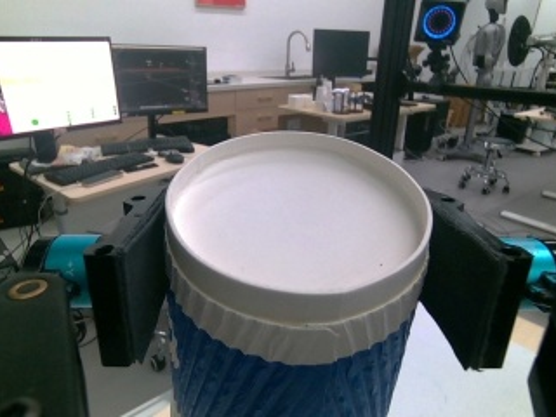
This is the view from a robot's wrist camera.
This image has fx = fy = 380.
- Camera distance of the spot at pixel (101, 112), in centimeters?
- Around 155.8 centimeters.
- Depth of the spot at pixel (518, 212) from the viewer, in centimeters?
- Estimated at 278.1 centimeters.
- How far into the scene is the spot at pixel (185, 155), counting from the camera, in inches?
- Somewhere near 68.1 inches.
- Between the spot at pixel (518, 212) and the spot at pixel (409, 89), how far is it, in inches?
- ~74.9 inches
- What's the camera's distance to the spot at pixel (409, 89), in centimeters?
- Maybe 140.4 centimeters.
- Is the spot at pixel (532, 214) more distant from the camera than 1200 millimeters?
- Yep.
